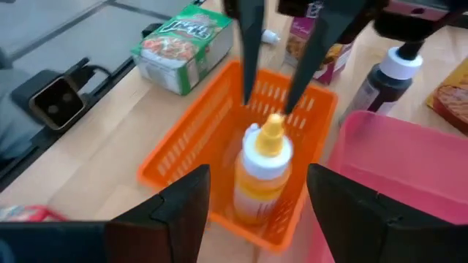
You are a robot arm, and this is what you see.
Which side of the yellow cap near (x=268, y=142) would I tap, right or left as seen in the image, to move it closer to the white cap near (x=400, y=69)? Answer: left
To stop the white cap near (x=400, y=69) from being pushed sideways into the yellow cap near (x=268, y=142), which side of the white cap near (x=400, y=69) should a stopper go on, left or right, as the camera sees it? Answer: left
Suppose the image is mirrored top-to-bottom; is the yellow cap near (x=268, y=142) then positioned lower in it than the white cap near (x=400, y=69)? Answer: no
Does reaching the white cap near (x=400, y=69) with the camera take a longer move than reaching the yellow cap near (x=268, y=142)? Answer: yes
